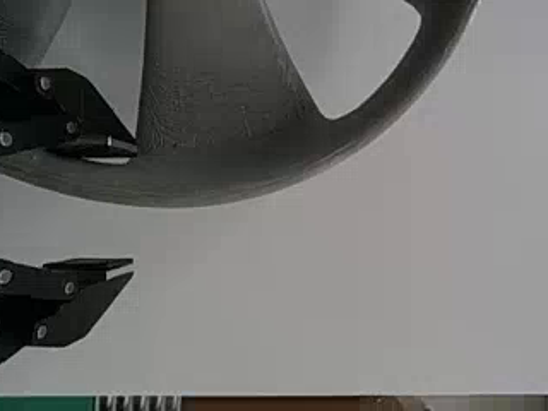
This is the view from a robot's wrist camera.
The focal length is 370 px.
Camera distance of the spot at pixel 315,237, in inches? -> 10.3
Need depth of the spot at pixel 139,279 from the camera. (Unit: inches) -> 9.6
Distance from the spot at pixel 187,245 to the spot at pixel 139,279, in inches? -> 1.5
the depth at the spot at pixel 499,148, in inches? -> 11.0
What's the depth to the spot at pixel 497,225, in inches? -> 11.4
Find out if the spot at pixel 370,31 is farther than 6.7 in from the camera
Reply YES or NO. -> YES
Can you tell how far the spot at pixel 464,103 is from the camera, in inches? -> 10.6
